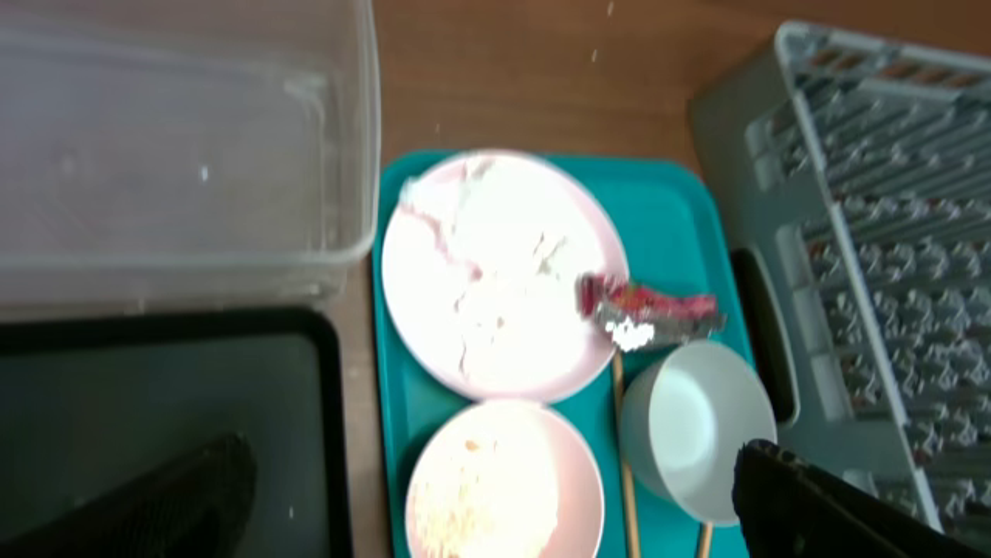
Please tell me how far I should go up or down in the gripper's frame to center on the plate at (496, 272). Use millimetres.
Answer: It's 84mm down in the gripper's frame.
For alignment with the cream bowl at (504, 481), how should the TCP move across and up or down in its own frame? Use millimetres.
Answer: The gripper should go 5mm right and 181mm down.
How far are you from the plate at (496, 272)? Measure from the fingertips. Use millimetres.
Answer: roughly 275mm
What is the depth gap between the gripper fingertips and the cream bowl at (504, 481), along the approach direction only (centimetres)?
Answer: About 15.8cm, forward only.
